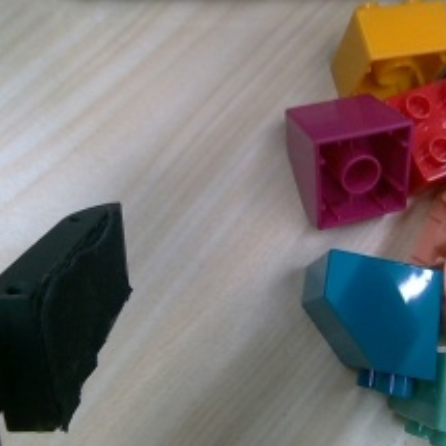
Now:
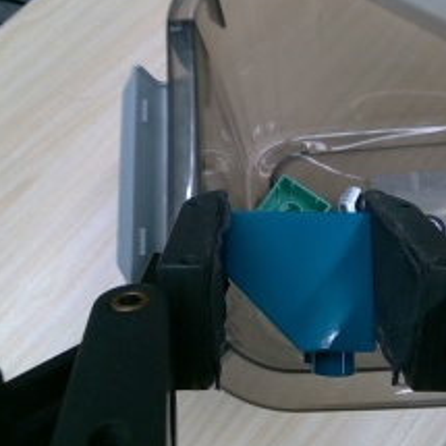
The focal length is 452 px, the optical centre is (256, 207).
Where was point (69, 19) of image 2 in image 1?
out of view
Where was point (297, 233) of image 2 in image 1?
moved
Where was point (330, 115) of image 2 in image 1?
out of view
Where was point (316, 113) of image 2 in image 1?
out of view
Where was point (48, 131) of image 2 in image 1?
out of view
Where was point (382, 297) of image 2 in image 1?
on the gripper
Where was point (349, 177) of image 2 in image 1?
out of view
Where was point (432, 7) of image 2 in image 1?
out of view
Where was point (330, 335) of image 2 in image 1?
moved
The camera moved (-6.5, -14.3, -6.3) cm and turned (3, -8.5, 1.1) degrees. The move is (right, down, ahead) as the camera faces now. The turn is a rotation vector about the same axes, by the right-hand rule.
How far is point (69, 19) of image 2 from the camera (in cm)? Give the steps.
In image 1: out of view, so can't triangulate
Depth by eye ≈ 33.0 cm
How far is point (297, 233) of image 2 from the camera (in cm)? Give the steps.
In image 1: it moved, so can't triangulate
Depth by eye ≈ 10.8 cm
